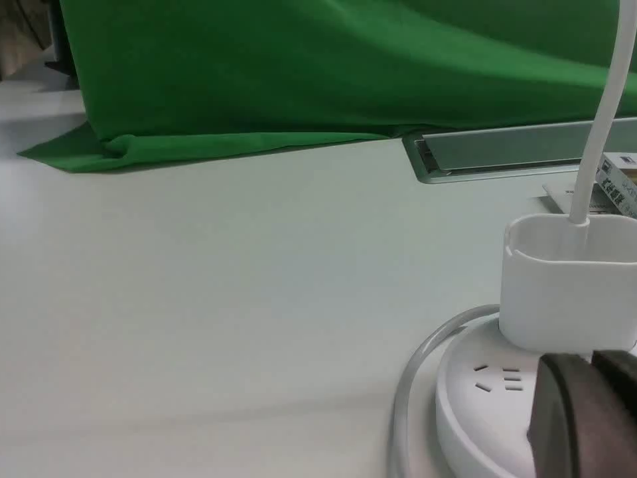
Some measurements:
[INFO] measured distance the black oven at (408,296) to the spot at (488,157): Not visible.
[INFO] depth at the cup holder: 27.0 centimetres.
